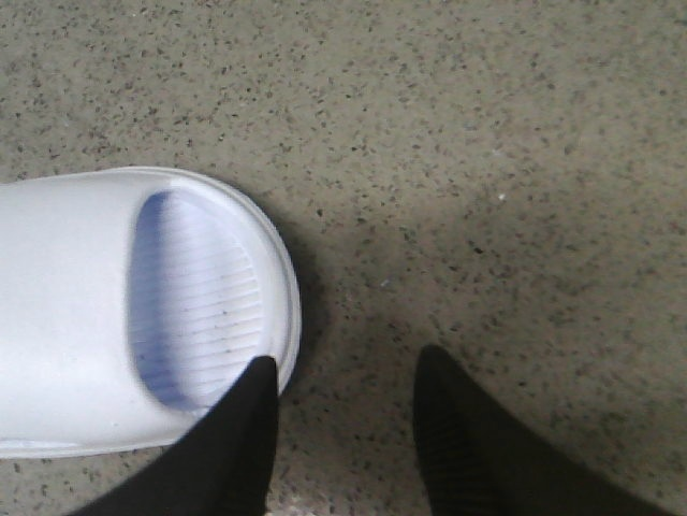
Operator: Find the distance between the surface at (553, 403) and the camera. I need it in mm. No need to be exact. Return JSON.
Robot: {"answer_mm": 176}
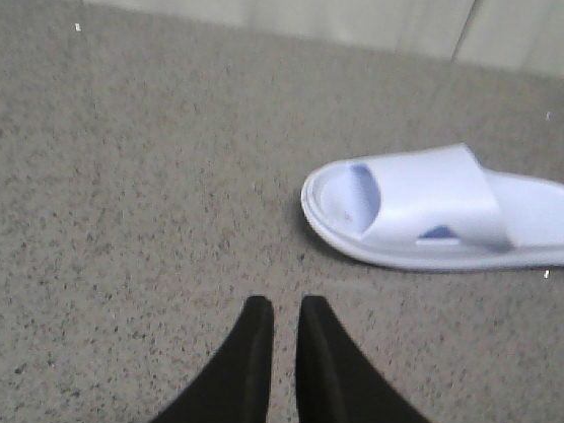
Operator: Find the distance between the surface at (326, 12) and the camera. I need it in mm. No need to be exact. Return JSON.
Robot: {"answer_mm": 556}
